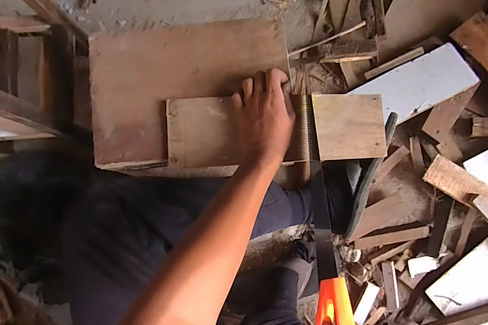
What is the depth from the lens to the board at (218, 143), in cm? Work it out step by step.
Edge pixels: (166, 134), (384, 124)
Physical size across the line of sight: about 34.6 cm
Apparent size = sqrt((384 - 166)^2 + (134 - 124)^2) = 218 px
Focal length: about 300 px
Distance = focal length * physical size / apparent size = 300 * 34.6 / 218 = 47.6 cm
